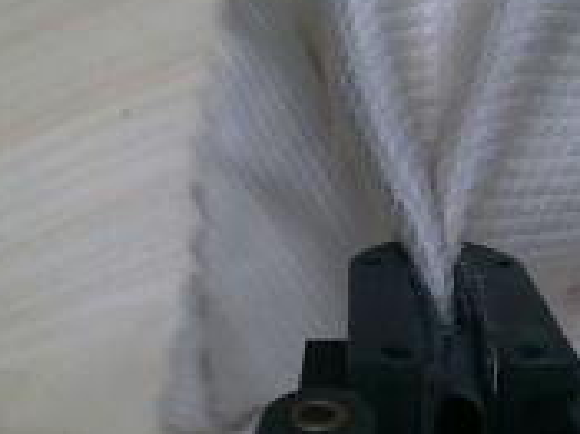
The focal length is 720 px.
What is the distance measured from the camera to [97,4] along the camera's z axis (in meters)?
0.208

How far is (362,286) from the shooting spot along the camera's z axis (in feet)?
0.317

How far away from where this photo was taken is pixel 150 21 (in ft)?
0.667

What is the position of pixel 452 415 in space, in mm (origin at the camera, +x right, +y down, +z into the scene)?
(20, 25, 87)

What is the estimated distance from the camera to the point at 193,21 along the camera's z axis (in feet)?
0.658

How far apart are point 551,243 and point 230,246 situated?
0.077 m

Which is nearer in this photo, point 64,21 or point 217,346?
point 217,346

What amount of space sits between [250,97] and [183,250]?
41mm

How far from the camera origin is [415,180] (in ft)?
0.384

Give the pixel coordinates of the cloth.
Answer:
(459, 104)

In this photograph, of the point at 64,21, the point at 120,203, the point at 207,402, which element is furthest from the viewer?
the point at 64,21

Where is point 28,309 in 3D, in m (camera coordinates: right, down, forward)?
(-0.064, 0.023, 0.185)

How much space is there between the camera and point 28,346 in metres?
0.182

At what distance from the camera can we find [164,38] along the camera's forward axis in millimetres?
201

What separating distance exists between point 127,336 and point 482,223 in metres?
0.092

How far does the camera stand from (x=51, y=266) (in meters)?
0.187

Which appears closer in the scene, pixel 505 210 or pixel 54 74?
pixel 505 210

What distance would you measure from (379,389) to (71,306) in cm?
12.2
